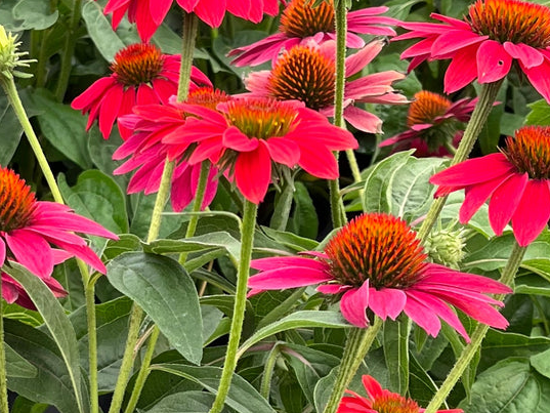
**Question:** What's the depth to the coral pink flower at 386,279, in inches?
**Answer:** 32.4

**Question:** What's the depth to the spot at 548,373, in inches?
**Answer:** 42.6

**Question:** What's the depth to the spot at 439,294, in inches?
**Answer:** 32.4

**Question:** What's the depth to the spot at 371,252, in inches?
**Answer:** 32.4

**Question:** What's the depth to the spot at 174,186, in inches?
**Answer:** 37.5

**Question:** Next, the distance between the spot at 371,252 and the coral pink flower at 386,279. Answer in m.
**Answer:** 0.012

